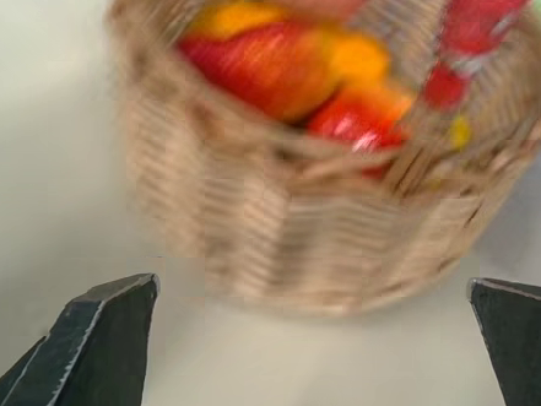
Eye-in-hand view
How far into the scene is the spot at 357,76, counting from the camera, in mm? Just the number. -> 253
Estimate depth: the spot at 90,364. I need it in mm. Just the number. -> 66
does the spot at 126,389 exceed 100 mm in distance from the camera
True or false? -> False.
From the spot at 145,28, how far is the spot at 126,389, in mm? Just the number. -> 147
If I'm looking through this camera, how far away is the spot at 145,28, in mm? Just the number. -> 188
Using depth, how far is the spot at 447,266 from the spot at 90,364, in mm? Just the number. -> 189
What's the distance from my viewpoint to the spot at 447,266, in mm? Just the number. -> 222
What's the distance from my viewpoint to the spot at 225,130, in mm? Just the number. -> 165
